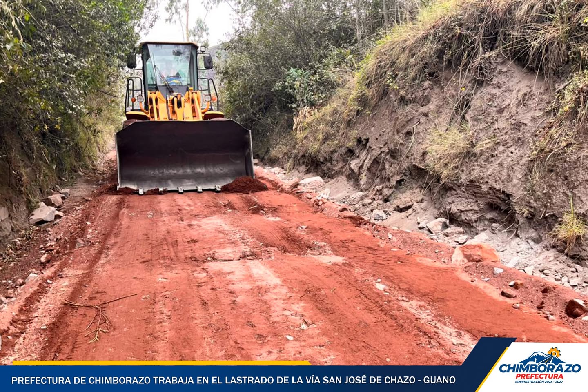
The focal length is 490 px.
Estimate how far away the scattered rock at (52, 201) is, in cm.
889.8
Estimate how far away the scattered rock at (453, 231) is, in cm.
648.0
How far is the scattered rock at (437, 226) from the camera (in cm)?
668.4
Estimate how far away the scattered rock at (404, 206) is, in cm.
766.4
